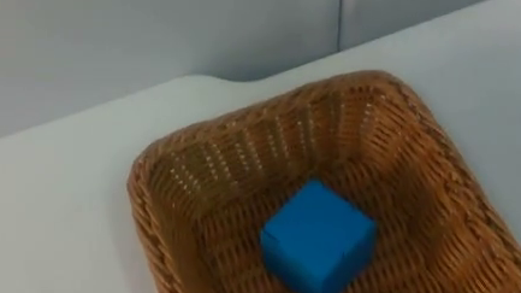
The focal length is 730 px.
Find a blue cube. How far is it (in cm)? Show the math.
Pixel: (319, 239)
Edges: (283, 281), (350, 205)
Span in pixels = √((350 − 283)² + (281 − 205)²) = 101 px
True span ≈ 6.5 cm
Distance = focal length × true span ÷ span in pixels = 730 × 6.5 ÷ 101 = 47.0 cm
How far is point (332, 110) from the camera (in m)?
0.494
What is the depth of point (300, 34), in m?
0.598
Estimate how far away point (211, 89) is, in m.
0.577
